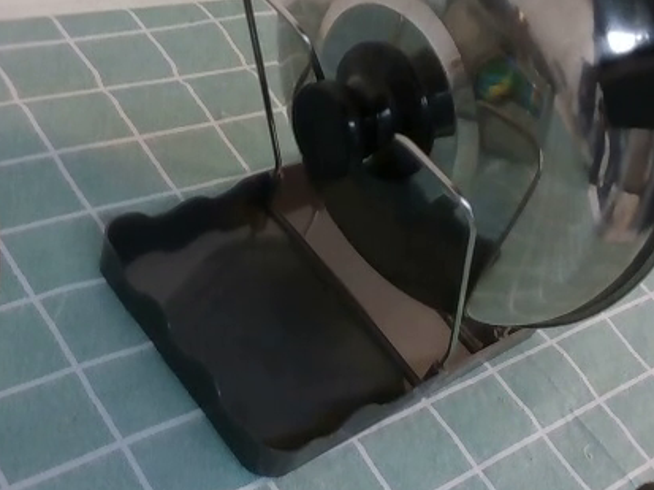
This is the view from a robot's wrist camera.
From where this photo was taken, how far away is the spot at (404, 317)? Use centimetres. 50.7
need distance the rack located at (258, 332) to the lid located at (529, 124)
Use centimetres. 18.7
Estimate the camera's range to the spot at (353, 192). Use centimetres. 42.5
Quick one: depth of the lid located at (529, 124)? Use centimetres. 33.7
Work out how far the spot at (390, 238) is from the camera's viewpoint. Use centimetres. 42.3
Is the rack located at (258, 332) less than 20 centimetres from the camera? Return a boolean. False
